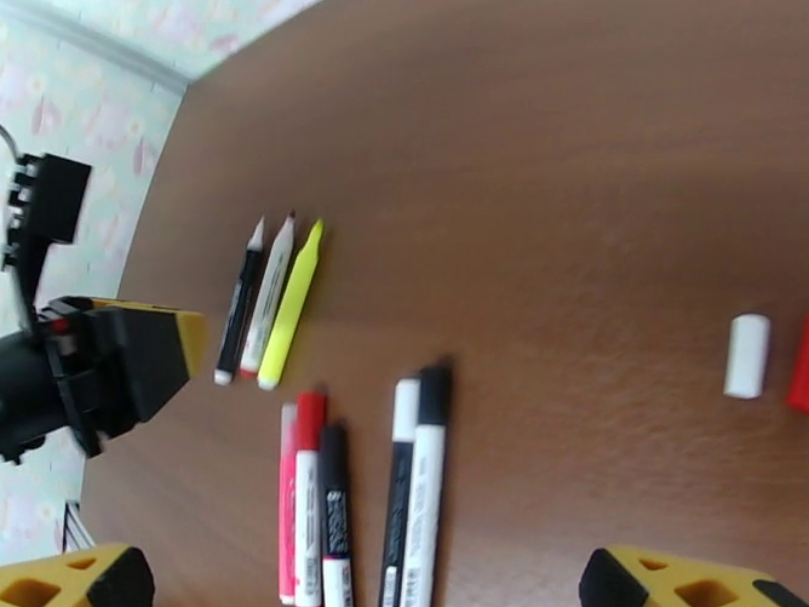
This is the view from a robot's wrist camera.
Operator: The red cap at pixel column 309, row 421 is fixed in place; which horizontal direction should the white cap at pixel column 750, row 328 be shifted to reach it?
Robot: Left.
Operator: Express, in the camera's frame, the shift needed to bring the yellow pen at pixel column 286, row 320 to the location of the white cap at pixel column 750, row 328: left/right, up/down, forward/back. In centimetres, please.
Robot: Right 21.3 cm / down 0.2 cm / back 19.7 cm.
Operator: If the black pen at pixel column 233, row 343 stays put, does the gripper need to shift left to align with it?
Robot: Yes.
